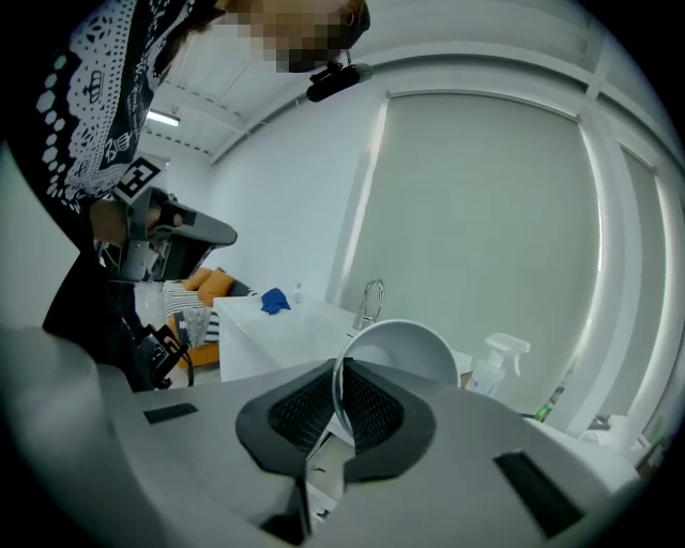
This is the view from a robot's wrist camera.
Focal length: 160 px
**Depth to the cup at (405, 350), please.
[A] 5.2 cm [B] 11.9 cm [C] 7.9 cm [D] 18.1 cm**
B

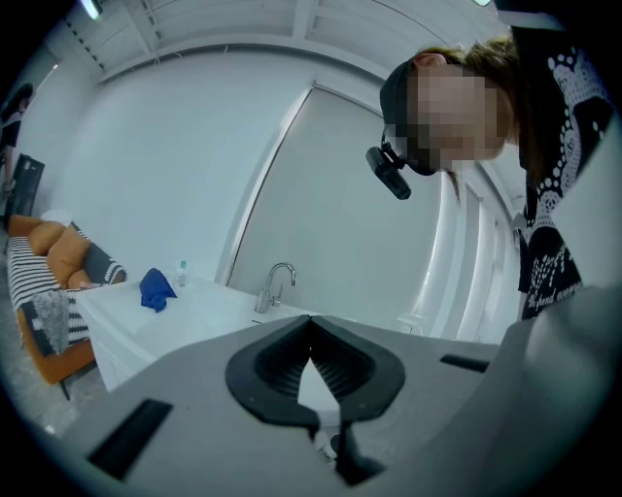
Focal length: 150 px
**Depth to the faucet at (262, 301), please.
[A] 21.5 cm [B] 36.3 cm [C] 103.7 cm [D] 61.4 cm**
D

